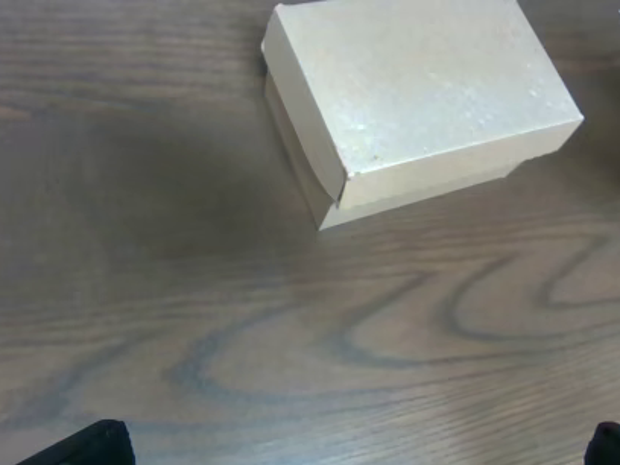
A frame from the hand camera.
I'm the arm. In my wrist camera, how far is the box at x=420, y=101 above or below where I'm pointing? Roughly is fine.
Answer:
Just 3cm up.
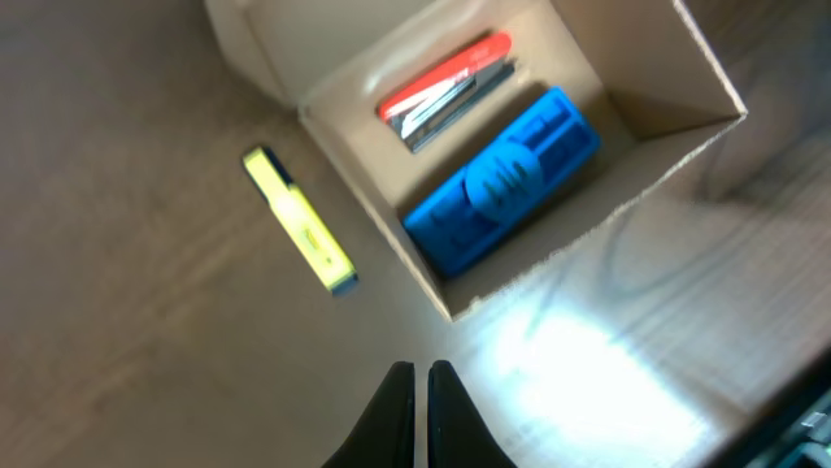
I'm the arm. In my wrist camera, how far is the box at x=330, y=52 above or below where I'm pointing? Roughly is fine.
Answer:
Just 6cm up.
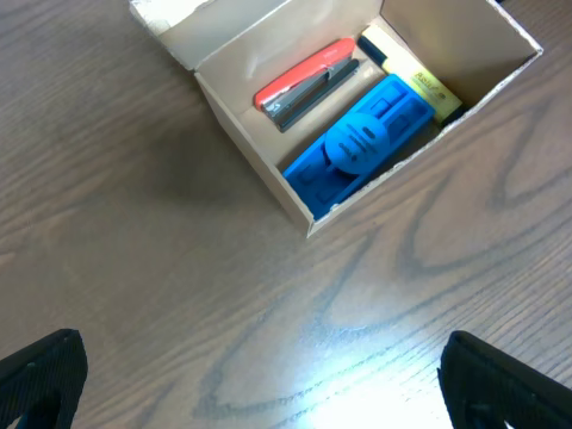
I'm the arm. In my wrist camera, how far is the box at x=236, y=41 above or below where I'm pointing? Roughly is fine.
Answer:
Just 6cm up.
